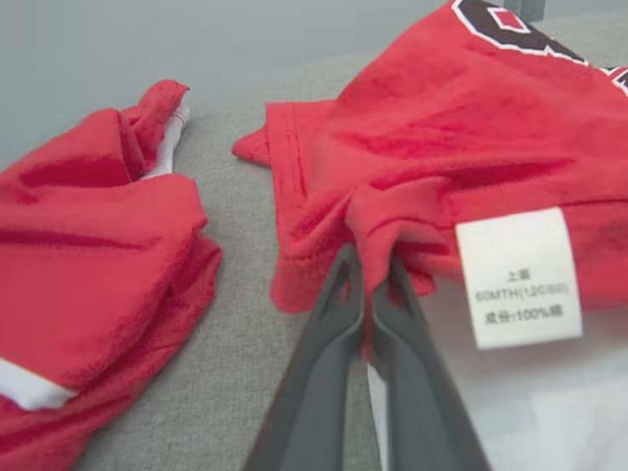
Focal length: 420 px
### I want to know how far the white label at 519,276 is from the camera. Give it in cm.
About 9.2 centimetres.

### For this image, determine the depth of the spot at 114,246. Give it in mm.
About 162 millimetres.

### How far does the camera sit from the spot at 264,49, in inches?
About 25.3 inches.

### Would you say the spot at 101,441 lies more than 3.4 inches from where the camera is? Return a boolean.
True

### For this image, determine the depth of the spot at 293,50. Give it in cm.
About 64.7 centimetres.

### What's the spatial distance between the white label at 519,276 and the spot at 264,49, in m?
About 0.638 metres.

